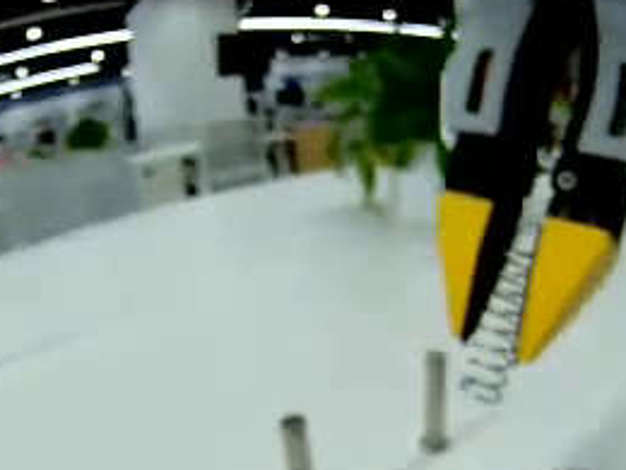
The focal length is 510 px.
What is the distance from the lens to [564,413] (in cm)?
27.2

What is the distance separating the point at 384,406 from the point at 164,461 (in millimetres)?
139

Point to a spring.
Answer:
(502,309)

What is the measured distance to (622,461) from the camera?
0.730 ft

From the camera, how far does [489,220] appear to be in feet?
0.516

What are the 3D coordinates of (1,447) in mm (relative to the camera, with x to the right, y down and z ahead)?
(-226, 134, 292)

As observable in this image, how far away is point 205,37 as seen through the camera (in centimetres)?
498.7

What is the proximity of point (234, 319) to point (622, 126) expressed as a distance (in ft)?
1.265

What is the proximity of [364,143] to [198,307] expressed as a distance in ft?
1.188

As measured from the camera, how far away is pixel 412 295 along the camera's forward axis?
479mm

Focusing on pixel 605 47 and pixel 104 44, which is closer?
pixel 605 47

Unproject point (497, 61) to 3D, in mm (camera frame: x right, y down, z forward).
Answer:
(61, -63, 162)

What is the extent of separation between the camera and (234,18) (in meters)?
5.046

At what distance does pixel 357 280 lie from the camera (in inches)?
20.73

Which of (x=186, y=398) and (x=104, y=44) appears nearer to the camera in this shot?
(x=186, y=398)

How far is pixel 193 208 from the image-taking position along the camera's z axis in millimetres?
1055

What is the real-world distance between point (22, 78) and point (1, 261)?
5.701 m
